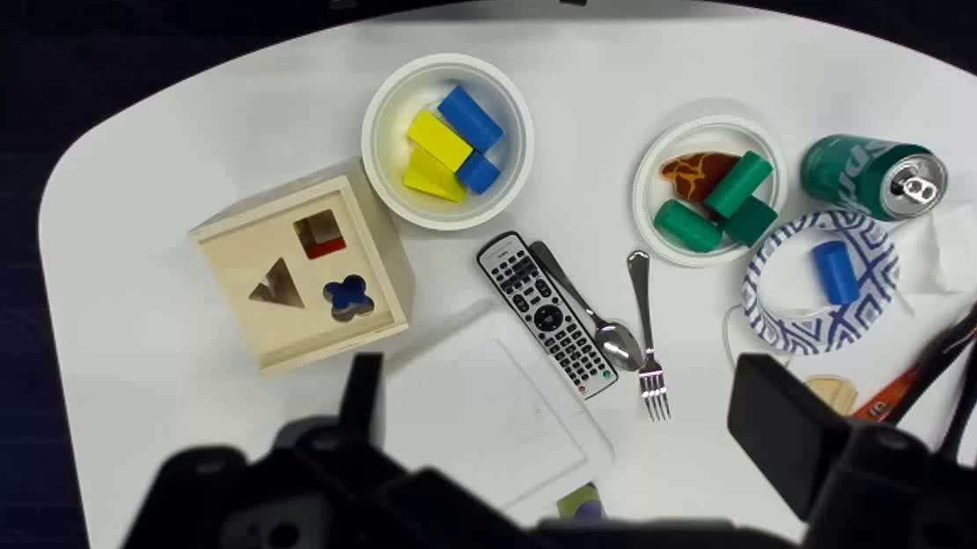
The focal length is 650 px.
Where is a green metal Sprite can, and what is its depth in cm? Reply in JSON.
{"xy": [881, 177], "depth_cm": 52.8}
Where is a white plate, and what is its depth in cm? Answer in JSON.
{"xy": [716, 133], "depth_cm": 62.7}
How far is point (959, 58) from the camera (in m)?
1.394
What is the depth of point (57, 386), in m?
1.680
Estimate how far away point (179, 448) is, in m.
0.747
